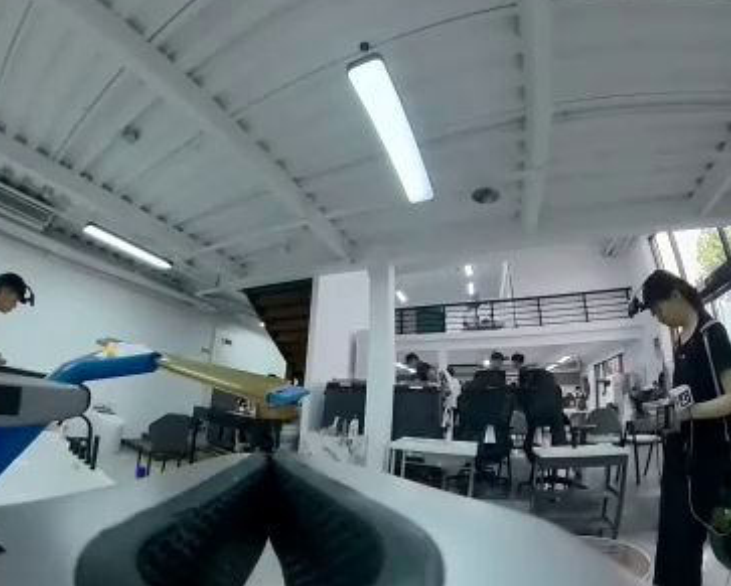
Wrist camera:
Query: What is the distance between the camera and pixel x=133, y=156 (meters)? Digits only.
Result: 2.110
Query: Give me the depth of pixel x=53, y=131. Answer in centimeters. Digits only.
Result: 157.0
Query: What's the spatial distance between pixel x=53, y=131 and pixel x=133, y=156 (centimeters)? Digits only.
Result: 80.7
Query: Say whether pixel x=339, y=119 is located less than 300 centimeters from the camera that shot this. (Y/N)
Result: Y
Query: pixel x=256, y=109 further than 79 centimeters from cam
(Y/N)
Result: Y
